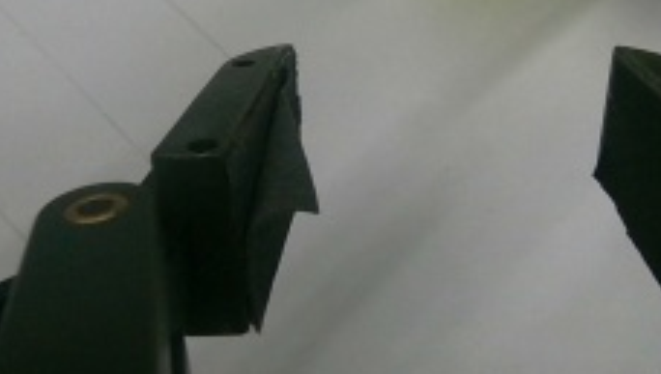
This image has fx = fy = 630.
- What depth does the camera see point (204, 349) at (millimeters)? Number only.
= 146
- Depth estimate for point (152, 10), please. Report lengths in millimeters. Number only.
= 165
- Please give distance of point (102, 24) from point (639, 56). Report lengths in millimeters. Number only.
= 128
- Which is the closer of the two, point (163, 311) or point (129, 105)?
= point (163, 311)
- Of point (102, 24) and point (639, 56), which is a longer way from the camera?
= point (102, 24)
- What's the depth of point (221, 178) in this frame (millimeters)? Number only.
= 79
